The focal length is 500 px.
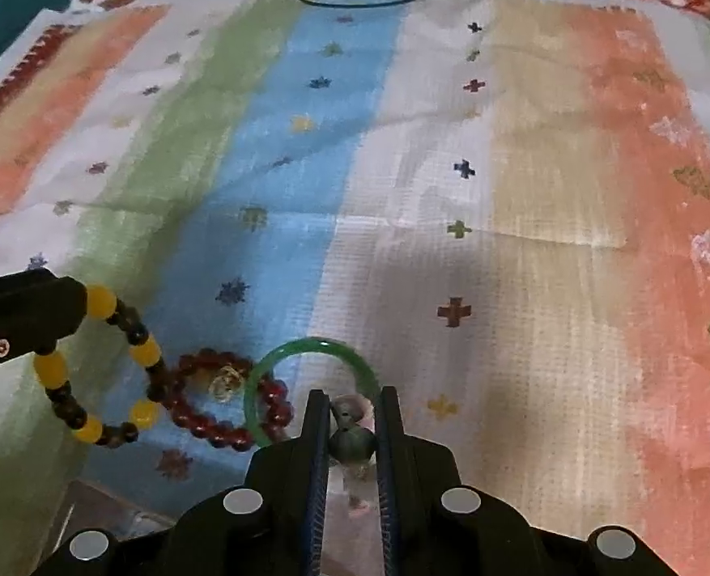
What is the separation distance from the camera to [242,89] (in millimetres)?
444

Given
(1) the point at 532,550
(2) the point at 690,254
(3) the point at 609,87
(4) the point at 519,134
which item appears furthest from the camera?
(3) the point at 609,87

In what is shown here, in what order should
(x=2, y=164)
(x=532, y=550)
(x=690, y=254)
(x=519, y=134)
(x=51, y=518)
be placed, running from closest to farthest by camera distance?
(x=532, y=550) → (x=51, y=518) → (x=690, y=254) → (x=519, y=134) → (x=2, y=164)

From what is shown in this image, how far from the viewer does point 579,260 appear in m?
0.293

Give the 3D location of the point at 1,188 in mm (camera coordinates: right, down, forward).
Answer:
(-371, -105, 419)

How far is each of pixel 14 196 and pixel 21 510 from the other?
1.032ft

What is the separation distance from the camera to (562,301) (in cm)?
27.8

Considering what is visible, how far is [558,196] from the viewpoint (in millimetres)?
324

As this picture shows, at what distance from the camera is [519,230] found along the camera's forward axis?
12.21 inches

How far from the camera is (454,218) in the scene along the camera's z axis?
321 mm

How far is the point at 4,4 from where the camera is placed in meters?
0.585

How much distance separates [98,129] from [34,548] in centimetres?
39.5

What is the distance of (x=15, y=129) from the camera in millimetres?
485

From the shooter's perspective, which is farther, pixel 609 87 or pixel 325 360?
pixel 609 87

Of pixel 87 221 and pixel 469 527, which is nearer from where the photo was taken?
pixel 469 527

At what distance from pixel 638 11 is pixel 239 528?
670mm

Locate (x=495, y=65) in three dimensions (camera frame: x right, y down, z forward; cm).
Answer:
(13.1, -20.7, 42.0)

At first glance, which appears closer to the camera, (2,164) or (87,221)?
(87,221)

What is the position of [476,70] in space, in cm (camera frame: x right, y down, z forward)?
(11.1, -19.9, 41.8)

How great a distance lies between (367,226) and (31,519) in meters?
0.287

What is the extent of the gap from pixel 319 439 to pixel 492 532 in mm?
44

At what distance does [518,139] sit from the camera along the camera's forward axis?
0.360 metres

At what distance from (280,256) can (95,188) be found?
8.02 inches
